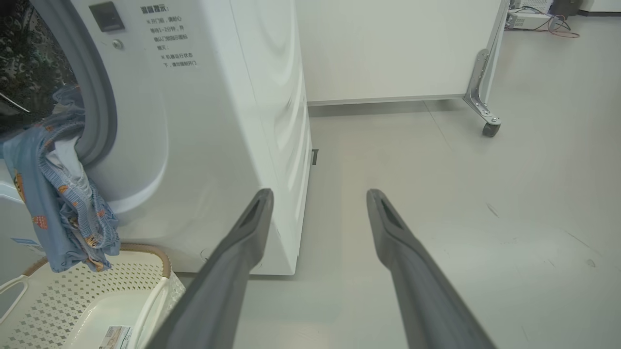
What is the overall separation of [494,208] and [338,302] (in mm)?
462

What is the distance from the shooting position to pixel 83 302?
19.05 inches

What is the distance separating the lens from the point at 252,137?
0.879 ft

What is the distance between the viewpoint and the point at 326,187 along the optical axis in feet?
2.36

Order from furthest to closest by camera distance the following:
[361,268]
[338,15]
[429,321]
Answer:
[338,15] → [361,268] → [429,321]

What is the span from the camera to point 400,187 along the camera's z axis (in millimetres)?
681

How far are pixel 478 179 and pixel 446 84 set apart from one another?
1.406 ft

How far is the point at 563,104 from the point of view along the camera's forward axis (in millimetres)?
923

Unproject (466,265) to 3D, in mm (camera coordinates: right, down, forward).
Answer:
(331, 156, 486)

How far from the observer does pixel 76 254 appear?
0.34m

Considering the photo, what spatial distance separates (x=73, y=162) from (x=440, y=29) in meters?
1.01

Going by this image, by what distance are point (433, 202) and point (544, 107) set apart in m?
0.79

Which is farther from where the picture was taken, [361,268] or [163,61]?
[361,268]

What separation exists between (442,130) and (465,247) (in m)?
0.53

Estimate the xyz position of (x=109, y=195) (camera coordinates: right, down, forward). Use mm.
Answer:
(-310, 7, 363)

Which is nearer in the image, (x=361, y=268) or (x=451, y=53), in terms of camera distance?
(x=361, y=268)

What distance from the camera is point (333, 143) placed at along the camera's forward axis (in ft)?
2.96

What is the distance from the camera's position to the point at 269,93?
13.34 inches

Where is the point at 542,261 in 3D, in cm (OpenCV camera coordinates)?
(48.8, 14.9, 46.8)

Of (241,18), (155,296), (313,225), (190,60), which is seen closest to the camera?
(190,60)

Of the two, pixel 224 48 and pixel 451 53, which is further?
pixel 451 53

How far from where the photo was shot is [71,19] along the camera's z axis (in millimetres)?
198

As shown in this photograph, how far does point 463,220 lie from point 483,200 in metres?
0.10
